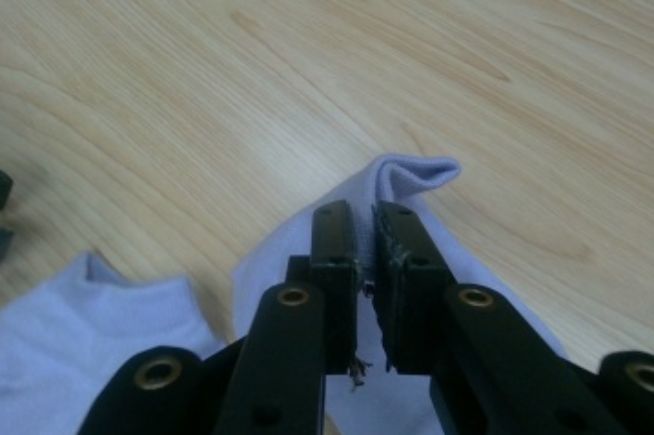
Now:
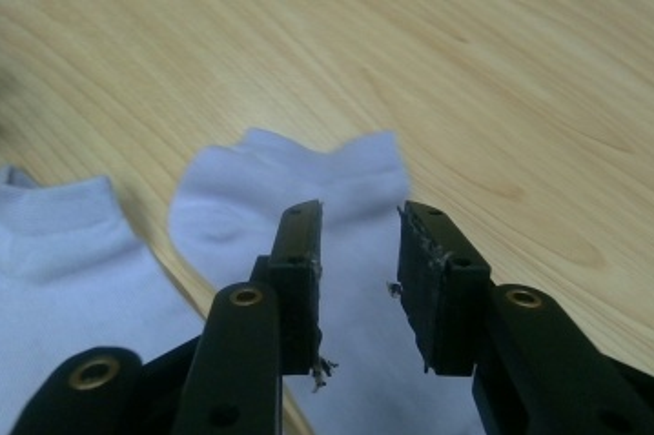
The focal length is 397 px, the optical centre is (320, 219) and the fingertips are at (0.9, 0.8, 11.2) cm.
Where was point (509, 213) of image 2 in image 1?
[579, 277]
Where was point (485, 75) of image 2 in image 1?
[534, 117]
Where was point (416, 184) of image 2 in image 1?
[473, 252]
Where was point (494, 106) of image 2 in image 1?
[548, 152]
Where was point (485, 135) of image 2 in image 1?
[542, 188]
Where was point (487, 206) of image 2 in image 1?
[553, 271]
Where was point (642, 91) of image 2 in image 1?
out of view
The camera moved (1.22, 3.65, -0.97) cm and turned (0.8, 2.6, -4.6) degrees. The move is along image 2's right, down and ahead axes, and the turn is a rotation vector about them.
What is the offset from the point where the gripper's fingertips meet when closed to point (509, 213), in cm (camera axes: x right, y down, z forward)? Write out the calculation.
Match in image 1: (579, 277)
Lens distortion: small
Without the rotation = (579, 277) rotated by (-0.8, -2.6, 4.6) degrees = (549, 300)
Shift in y = 300 - 213 = 87 px
Pixels from centre = 300 - 219 = 81 px
Depth = (focal length * move down - pixels from centre * move ahead) / shift = (397 * 3.65 - 81 * (-0.97)) / 87 = (1449.05 - (-78.57)) / 87 = 1527.62 / 87 = 17.6 cm
Right of the camera = (x - centre x) * depth / focal length = (509 - 320) * 17.6 / 397 = 8.4 cm
Down from the camera = (y - centre y) * depth / focal length = (213 - 219) * 17.6 / 397 = -0.3 cm
From the fingertips = (right, down, depth) - fingertips = (8.4, -0.3, 17.6) - (0.9, 0.8, 11.2) = (7.5, -1.1, 6.4) cm
If I closed now, would that point be between the fingertips? no
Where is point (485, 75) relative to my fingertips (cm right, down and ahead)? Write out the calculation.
Match in image 1: (534, 117)
Lens distortion: small
Without the rotation = (534, 117) rotated by (-0.8, -2.6, 4.6) degrees = (518, 141)
Shift in y = 141 - 75 = 66 px
Pixels from centre = 141 - 219 = -78 px
Depth = (focal length * move down - pixels from centre * move ahead) / shift = (397 * 3.65 - (-78) * (-0.97)) / 66 = (1449.05 - 75.66) / 66 = 1373.39 / 66 = 20.8 cm
Right of the camera = (x - centre x) * depth / focal length = (485 - 320) * 20.8 / 397 = 8.6 cm
Down from the camera = (y - centre y) * depth / focal length = (75 - 219) * 20.8 / 397 = -7.5 cm
From the fingertips = (right, down, depth) - fingertips = (8.6, -7.5, 20.8) - (0.9, 0.8, 11.2) = (7.7, -8.3, 9.6) cm
If I closed now, would that point be between the fingertips? no
